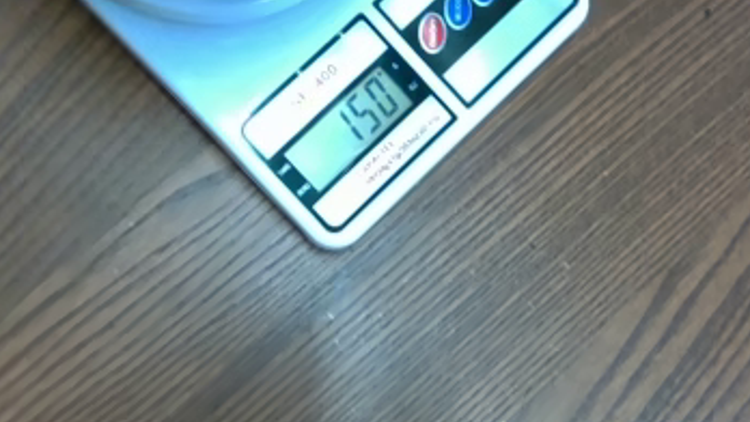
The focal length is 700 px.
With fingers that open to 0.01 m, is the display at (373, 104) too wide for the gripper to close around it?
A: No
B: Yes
B
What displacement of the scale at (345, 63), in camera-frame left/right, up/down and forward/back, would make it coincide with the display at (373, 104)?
Right by 0.011 m, then down by 0.016 m, then forward by 0.001 m.
